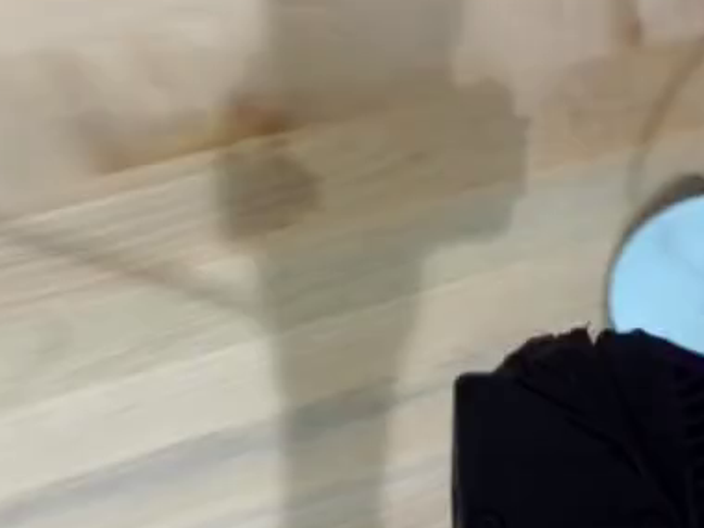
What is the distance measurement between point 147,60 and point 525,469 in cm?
20.4

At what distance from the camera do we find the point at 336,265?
1.038 ft

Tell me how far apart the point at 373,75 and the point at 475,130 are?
5.3 cm

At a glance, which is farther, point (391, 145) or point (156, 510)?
point (156, 510)

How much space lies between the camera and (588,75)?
29.8 cm

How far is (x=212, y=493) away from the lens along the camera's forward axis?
0.362m

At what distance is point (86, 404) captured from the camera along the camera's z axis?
1.062ft

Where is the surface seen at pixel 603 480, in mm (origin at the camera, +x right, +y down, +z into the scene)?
(51, 44, 130)

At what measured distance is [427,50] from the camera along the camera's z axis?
27.9 cm

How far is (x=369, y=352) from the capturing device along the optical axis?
0.342 meters

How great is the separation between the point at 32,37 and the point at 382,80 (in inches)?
4.91

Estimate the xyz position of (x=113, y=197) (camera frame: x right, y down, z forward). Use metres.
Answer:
(-0.093, -0.026, 0.283)

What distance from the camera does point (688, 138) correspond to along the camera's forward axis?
0.324 m

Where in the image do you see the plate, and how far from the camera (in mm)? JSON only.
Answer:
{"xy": [695, 262], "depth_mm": 338}

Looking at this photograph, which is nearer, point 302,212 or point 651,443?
point 651,443

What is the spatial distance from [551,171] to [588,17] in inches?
2.72

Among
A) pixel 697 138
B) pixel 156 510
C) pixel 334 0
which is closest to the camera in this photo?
pixel 334 0

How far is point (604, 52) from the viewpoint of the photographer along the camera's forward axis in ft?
0.968
